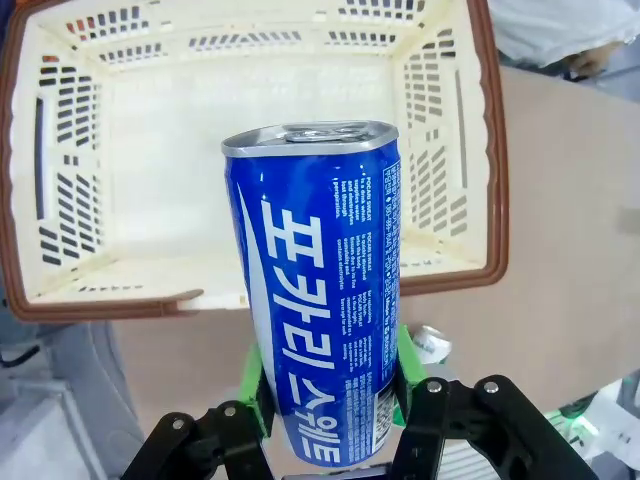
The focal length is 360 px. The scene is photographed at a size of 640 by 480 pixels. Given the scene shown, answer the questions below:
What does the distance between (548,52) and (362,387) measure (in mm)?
625

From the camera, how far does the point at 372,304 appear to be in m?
0.099

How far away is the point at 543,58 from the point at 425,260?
455 millimetres

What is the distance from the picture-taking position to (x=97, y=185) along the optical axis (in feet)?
1.176

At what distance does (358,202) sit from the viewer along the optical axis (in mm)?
86

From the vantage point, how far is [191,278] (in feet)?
0.943

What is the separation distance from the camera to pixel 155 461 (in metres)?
0.080

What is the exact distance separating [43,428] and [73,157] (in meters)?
1.519

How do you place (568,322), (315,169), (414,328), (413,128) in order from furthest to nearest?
(568,322) → (414,328) → (413,128) → (315,169)

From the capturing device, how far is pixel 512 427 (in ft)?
0.271

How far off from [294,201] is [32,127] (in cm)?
29.1

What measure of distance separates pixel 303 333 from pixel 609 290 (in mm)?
701

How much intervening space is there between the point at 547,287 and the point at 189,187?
54.5cm

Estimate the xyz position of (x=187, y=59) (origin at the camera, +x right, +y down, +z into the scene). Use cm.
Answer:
(-16.3, -22.5, 37.7)

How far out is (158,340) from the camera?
0.427 metres

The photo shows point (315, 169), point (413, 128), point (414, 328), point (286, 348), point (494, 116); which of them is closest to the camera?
point (315, 169)

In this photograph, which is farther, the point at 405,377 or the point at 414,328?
the point at 414,328

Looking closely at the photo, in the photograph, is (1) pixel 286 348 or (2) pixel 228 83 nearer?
(1) pixel 286 348

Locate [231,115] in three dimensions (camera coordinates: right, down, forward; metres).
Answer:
(-0.109, -0.155, 0.404)

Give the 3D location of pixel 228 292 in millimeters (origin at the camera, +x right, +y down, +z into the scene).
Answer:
(-63, 31, 238)

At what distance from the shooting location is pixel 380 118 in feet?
1.411

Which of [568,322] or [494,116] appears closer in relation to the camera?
[494,116]

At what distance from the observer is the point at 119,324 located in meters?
0.417
